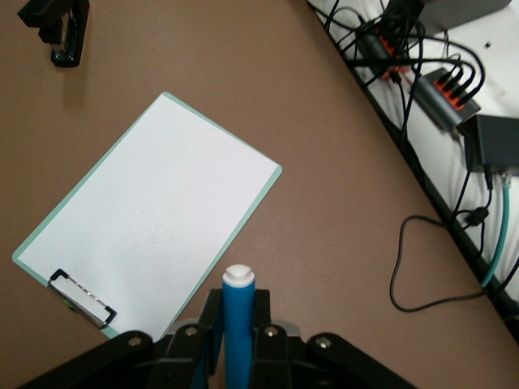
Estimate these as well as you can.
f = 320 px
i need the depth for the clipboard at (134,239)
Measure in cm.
Around 41 cm.
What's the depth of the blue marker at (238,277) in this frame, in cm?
15 cm, roughly.
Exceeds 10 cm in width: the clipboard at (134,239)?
Yep.
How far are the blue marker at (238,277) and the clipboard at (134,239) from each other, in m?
Close to 0.31 m.
